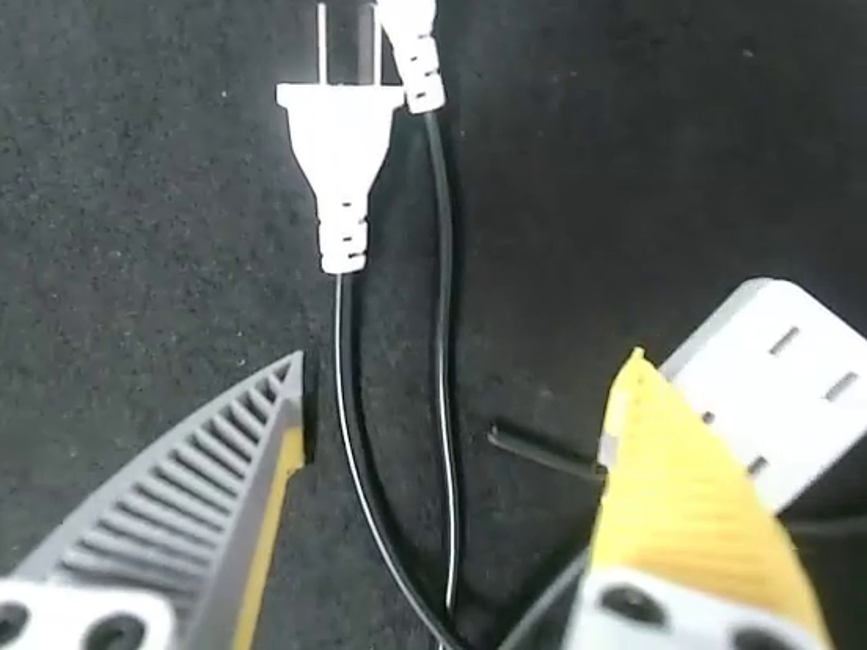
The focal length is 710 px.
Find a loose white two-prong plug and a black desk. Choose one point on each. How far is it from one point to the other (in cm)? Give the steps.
Loose white two-prong plug: at (335, 146), depth ≈ 13.6 cm
Black desk: at (51, 134), depth ≈ 15.0 cm
Difference in the image plane ≈ 6.0 cm
Depth difference = 15.0 - 13.6 = 1.4 cm
Total distance = √(difference in the image plane² + depth difference²) = √(6.0² + 1.4²) = 6.2 cm
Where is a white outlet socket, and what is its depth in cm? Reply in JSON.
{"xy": [781, 366], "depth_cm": 13.2}
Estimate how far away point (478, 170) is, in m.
0.15
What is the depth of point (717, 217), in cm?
14.4
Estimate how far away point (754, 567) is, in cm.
7.2
